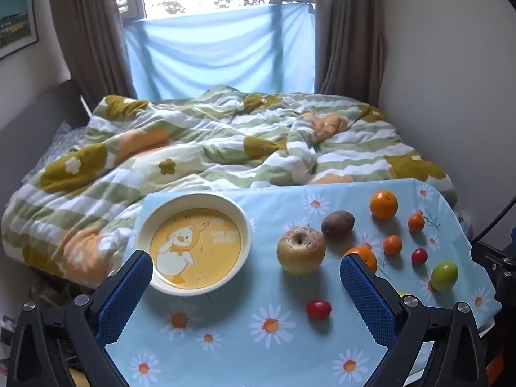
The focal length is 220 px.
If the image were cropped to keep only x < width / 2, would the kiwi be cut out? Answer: yes
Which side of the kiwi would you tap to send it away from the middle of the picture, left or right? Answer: left
